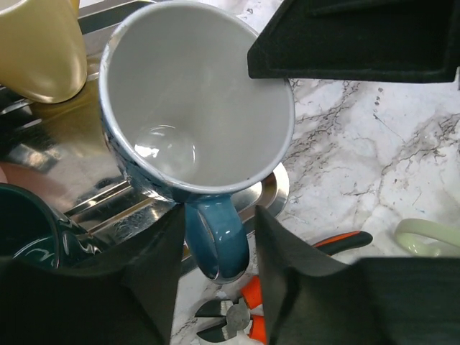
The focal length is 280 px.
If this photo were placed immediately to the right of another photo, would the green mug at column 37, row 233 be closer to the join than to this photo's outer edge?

Yes

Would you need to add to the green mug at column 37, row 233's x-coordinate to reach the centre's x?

Yes

